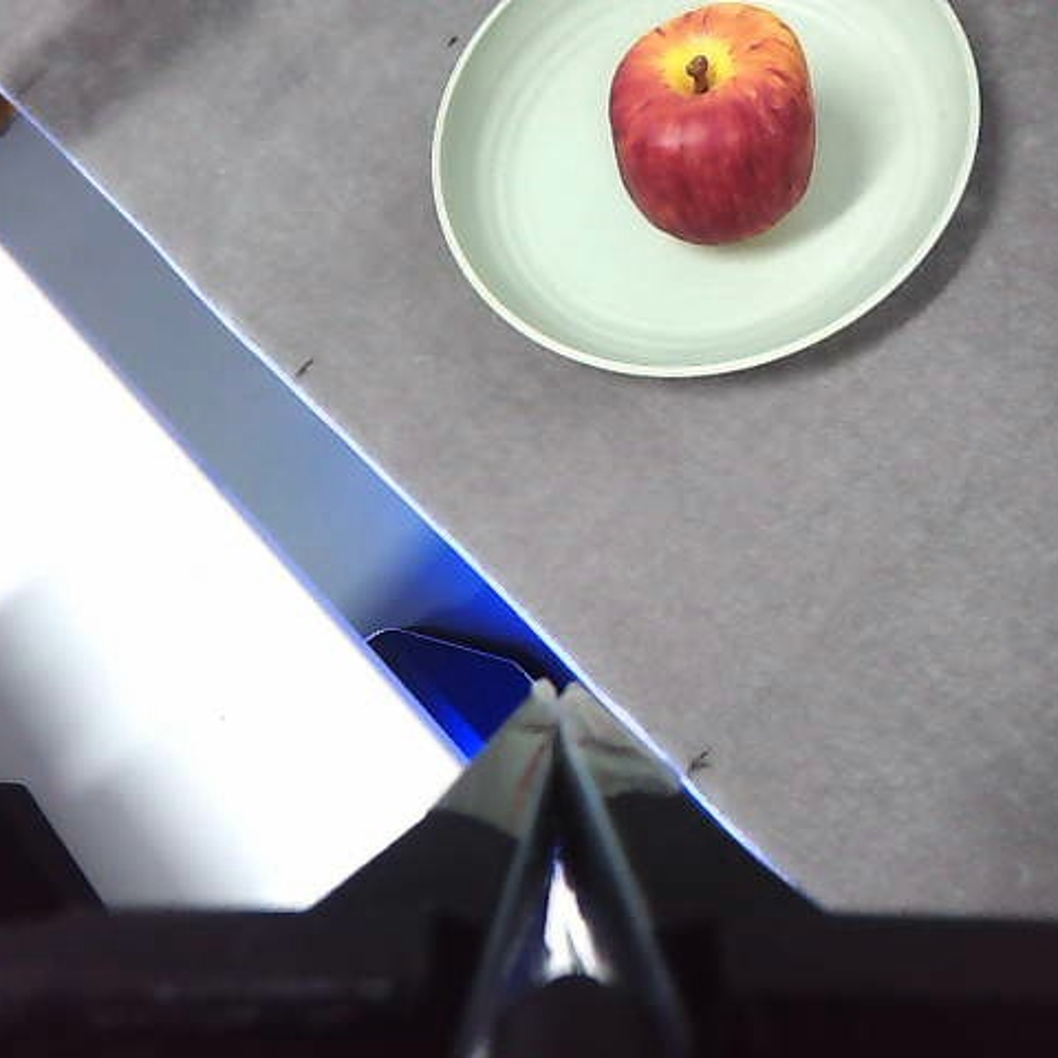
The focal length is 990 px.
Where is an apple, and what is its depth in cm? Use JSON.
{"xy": [710, 124], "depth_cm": 31.3}
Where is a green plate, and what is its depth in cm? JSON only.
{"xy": [567, 241], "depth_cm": 39.3}
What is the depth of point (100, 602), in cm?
39.6
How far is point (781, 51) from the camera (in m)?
0.312
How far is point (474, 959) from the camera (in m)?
0.074
